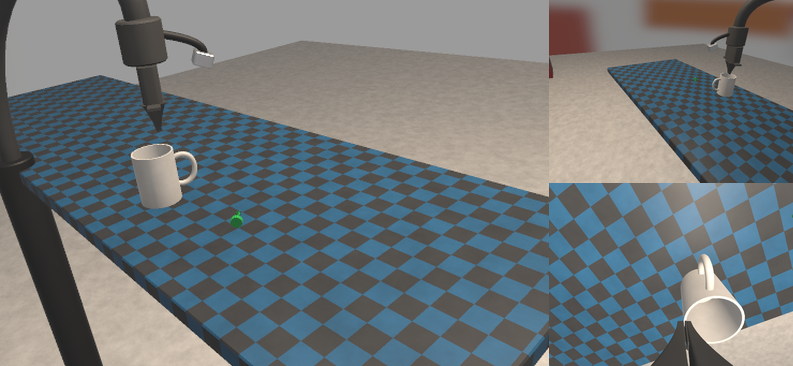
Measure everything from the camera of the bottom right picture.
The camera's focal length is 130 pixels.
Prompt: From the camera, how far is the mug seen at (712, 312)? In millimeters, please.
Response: 213 mm

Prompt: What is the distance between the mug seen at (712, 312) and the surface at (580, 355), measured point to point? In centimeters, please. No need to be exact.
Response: 34 cm

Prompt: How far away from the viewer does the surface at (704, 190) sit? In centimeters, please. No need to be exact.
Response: 18 cm

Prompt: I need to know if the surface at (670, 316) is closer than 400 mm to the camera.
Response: Yep

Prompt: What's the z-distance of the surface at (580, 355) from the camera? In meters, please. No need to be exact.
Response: 0.32 m

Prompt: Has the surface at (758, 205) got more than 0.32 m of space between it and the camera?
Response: Nope

